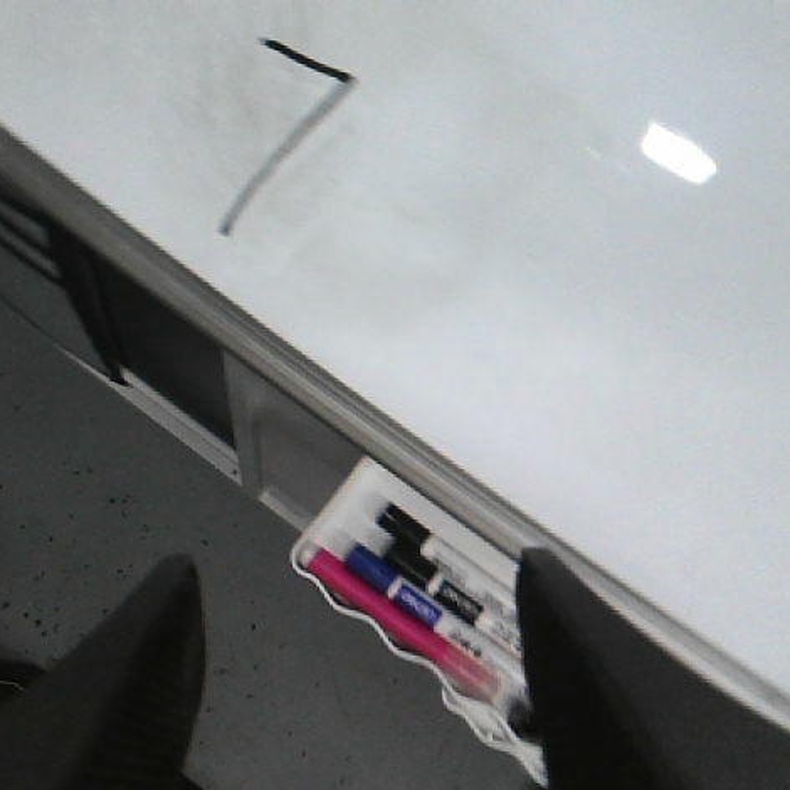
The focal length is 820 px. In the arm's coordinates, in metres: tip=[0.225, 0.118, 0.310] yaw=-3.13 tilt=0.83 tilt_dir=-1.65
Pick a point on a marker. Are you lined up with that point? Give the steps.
Marker: at (412, 634)
Going straight down, the gripper lands at: (292, 783)
Error right in the picture ≈ 0.058 m
Error up in the picture ≈ 0.057 m
Picture right, in the arm's axes = (cos(yaw), sin(yaw)) = (cos(-3.13), sin(-3.13)) = (-1.000, -0.012)
Picture up, in the arm's axes = (-sin(yaw), cos(yaw)) = (0.012, -1.000)
Move = error right · picture right + error up · picture up = 0.058 · (-1.000, -0.012) + 0.057 · (0.012, -1.000) = (-0.057, -0.058) m
Target = tip + move = (0.225, 0.118) + (-0.057, -0.058) = (0.168, 0.060) m
Length of the move = √((-0.057)² + (-0.058)²) = 0.081 m
Lined up (within 0.02 m)? 0.081 ≥ 0.02, so no
